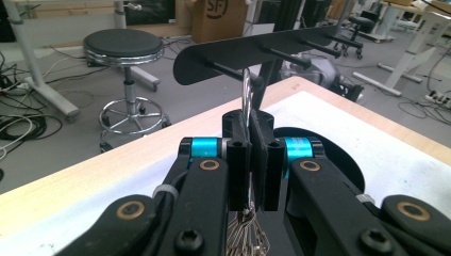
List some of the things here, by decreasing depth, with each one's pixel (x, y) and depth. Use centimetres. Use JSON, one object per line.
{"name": "black round stool", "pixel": [360, 21], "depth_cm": 290.0}
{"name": "cardboard box", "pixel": [212, 19], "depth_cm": 227.4}
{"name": "white desk", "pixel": [419, 51], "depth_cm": 212.4}
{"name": "white desk", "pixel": [35, 80], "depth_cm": 133.6}
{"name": "black round stool", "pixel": [124, 48], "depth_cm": 88.1}
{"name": "white desk", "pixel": [44, 216], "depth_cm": 24.1}

